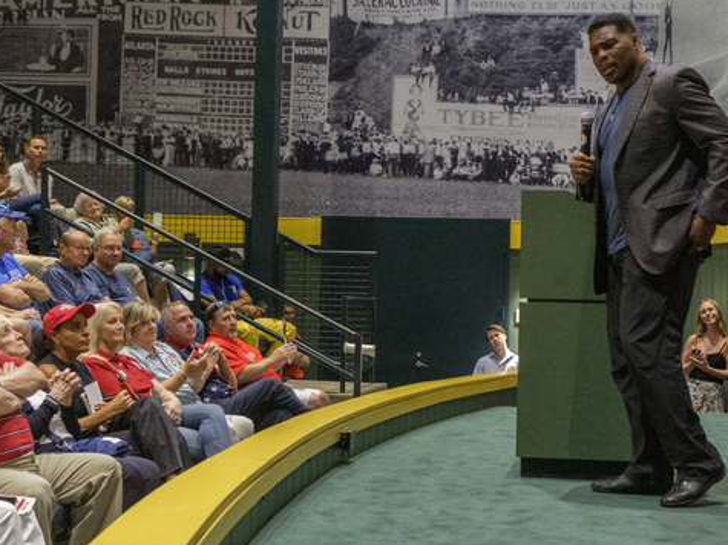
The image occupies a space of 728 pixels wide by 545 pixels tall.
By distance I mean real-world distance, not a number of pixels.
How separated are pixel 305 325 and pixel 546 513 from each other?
5851mm

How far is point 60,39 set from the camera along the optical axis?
32.8 ft

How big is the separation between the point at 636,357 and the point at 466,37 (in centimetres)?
795

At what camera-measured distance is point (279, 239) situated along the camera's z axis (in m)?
8.37

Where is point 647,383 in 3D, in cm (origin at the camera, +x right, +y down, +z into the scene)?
(77, 30, 231)

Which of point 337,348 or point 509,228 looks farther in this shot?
point 509,228

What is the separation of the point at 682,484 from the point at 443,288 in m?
7.20

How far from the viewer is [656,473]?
246cm

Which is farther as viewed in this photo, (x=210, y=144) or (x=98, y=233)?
(x=210, y=144)

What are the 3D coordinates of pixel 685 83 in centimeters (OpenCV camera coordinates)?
(90, -53, 236)

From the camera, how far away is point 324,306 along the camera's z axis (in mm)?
7785

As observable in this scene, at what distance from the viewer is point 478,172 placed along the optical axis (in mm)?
9634

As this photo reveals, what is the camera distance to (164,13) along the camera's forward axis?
995cm

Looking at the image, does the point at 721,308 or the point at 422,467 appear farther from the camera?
the point at 721,308

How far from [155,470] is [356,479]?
2.50 feet

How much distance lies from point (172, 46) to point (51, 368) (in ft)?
24.0

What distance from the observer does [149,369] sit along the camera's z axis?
3925 mm

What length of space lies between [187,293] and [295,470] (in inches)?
162

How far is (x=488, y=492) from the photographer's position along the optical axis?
2562mm

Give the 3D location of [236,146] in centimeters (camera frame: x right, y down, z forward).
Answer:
(-140, -140, 979)

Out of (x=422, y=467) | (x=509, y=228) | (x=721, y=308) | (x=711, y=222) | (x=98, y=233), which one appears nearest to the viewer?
(x=711, y=222)

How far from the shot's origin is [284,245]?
795cm

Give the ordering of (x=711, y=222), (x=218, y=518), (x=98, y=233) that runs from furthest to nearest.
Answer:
1. (x=98, y=233)
2. (x=711, y=222)
3. (x=218, y=518)
